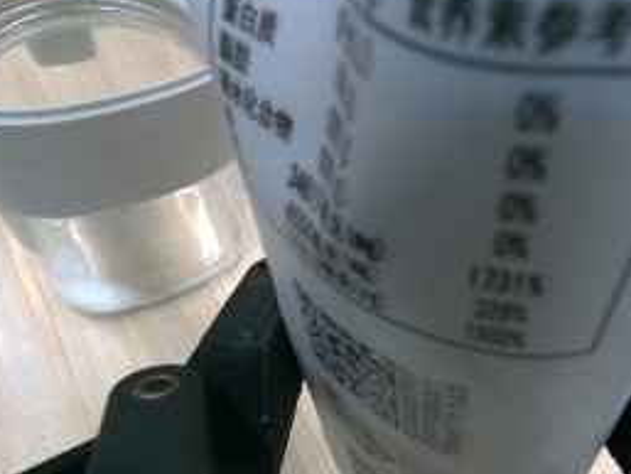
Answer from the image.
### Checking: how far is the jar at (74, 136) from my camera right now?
around 12.0 cm

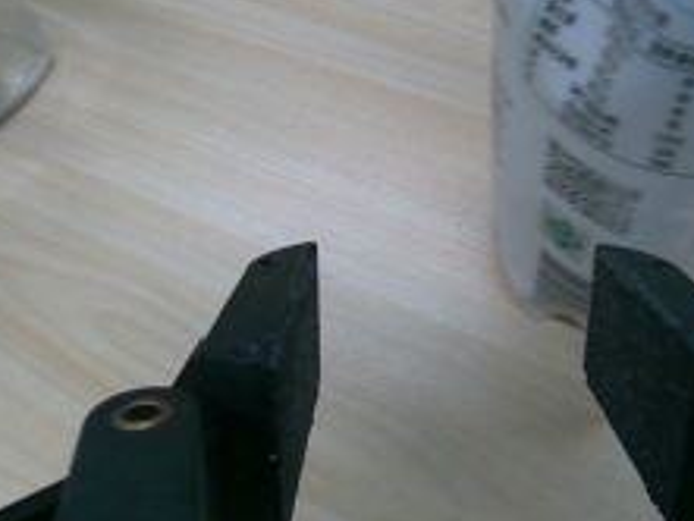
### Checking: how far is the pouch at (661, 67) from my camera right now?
around 9.8 cm

